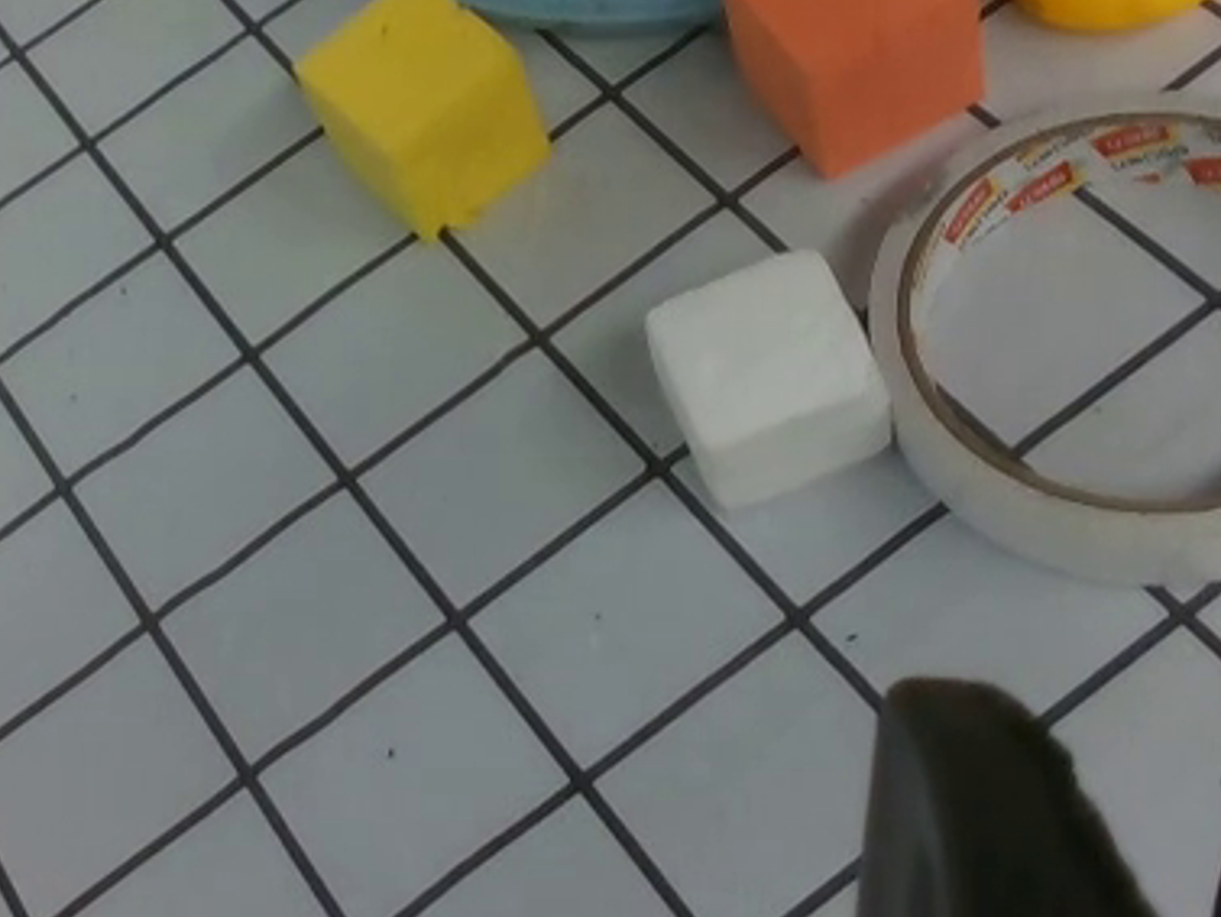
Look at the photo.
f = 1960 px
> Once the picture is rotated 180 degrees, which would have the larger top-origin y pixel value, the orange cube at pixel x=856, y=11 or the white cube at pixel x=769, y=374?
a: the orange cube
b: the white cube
a
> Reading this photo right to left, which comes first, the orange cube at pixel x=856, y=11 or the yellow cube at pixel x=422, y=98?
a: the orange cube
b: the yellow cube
a
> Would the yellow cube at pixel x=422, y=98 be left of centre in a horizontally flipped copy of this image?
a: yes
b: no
b
